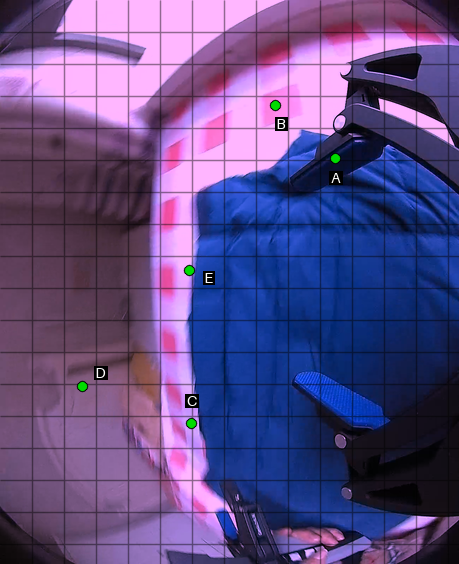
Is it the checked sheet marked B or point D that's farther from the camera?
point D
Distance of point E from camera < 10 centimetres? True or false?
False.
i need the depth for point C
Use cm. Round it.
35
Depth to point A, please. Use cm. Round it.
7
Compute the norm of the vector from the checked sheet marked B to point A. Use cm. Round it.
19
